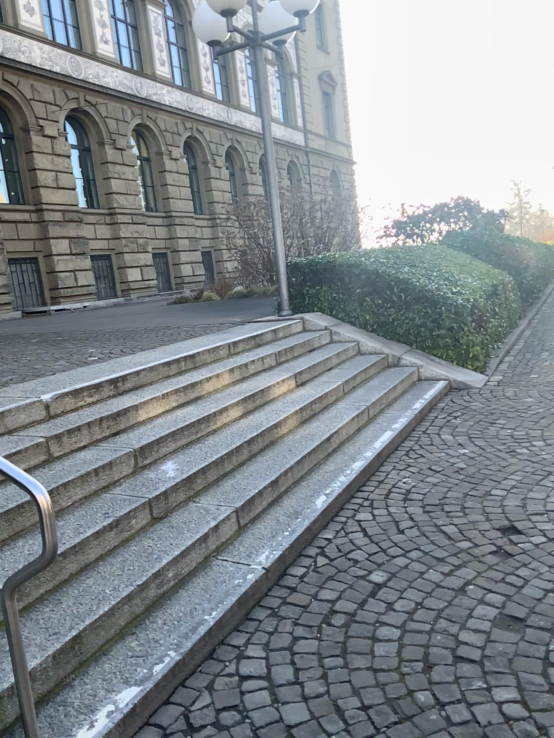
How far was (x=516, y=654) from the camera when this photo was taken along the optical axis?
7.54ft

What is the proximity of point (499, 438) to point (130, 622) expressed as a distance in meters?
3.27

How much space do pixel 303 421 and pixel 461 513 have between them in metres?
1.62

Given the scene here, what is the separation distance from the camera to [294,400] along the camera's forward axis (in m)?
4.83

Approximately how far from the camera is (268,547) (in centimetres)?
312

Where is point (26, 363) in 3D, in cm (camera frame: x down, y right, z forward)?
(2, -195, 477)

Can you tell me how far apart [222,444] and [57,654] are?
77.7 inches

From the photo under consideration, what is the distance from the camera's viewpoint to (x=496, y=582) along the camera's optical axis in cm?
281

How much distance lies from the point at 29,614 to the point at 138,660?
0.48 meters

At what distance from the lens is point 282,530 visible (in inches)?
131

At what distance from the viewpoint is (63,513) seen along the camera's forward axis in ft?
9.80

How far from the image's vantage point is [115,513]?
3072mm

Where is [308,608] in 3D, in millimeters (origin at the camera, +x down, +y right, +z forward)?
(1105, 147, 2729)

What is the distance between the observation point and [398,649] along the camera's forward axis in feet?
7.86

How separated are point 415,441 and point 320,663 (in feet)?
8.92

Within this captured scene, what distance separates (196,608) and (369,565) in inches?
36.2

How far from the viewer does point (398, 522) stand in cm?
351

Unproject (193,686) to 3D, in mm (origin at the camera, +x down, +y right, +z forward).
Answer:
(1210, -306, 2273)
